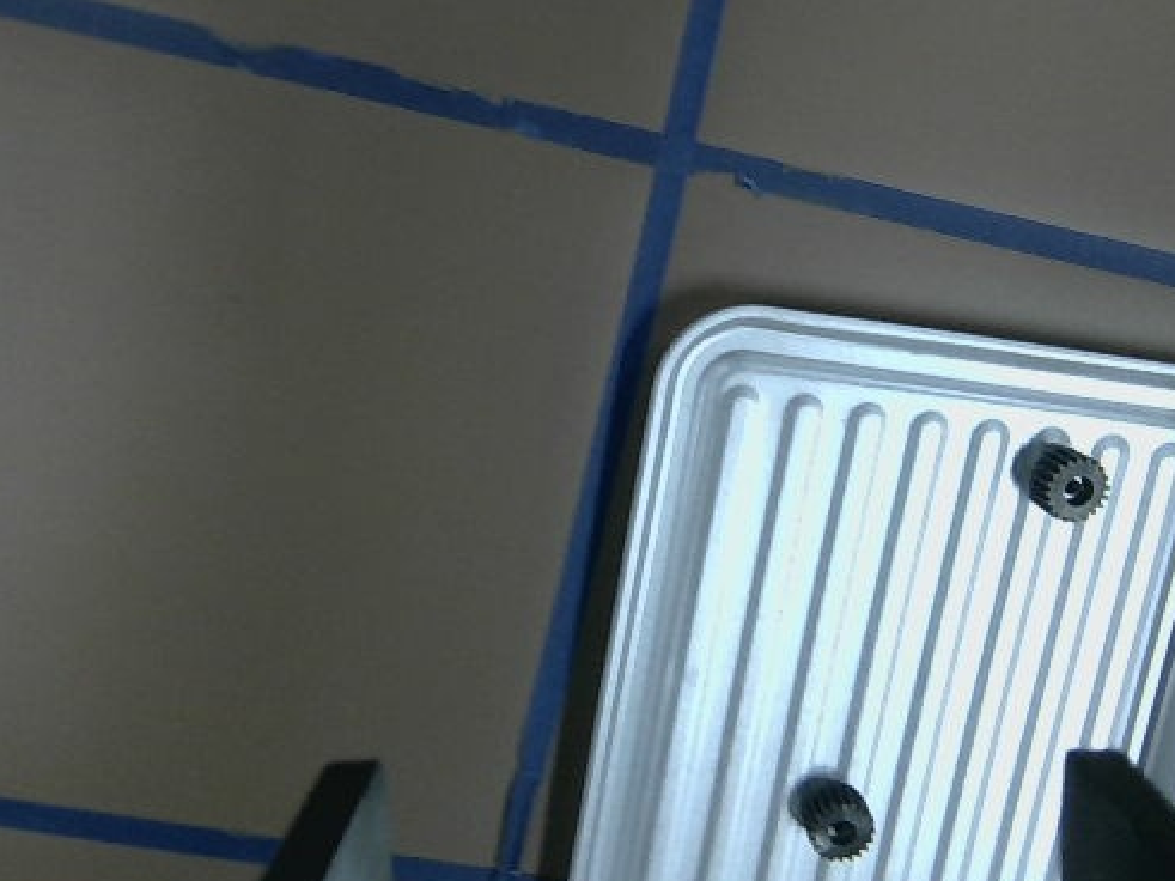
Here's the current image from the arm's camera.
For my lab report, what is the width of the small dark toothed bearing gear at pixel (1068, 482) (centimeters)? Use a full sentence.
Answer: Edge to edge, the small dark toothed bearing gear at pixel (1068, 482) spans 2.3 cm.
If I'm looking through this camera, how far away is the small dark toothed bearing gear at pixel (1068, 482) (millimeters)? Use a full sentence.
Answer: The camera is separated from the small dark toothed bearing gear at pixel (1068, 482) by 346 mm.
